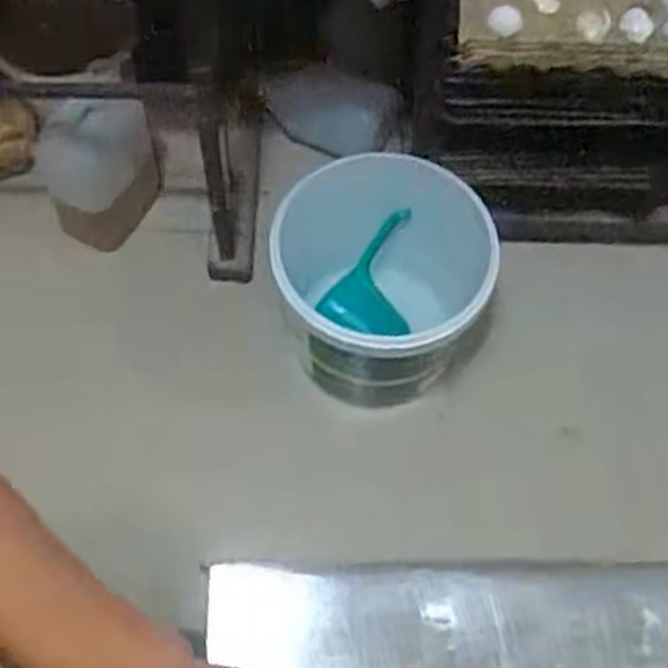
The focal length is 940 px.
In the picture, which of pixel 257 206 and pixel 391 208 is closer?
pixel 391 208

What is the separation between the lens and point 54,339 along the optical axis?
1768 mm

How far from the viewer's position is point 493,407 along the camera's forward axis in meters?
1.902

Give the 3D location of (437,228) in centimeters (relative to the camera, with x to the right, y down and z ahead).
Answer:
(16.5, -17.1, 151.7)

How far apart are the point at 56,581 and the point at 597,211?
1372mm

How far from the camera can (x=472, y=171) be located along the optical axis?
1504 millimetres

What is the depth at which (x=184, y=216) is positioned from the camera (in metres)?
1.745

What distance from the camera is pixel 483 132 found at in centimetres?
139.5

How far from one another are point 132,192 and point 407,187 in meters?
0.486

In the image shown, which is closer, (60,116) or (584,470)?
(60,116)

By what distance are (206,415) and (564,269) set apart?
2.360 feet

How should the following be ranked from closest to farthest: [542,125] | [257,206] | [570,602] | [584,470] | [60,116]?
[570,602], [542,125], [60,116], [257,206], [584,470]

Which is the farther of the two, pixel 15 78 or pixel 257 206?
pixel 257 206

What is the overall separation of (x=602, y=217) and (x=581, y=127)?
0.993 ft

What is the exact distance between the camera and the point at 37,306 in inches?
69.43

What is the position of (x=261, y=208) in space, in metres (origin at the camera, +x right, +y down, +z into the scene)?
(-0.132, -0.230, 1.697)

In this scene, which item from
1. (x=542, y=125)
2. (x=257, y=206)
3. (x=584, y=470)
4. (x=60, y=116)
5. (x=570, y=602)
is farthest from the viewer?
(x=584, y=470)

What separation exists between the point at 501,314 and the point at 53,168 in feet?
2.926

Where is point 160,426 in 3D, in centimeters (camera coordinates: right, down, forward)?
(-32.4, 17.0, 176.8)

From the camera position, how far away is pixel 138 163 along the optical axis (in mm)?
1567

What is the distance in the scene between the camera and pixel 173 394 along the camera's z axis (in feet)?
5.728

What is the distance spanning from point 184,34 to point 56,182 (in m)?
0.394

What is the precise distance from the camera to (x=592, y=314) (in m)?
1.825
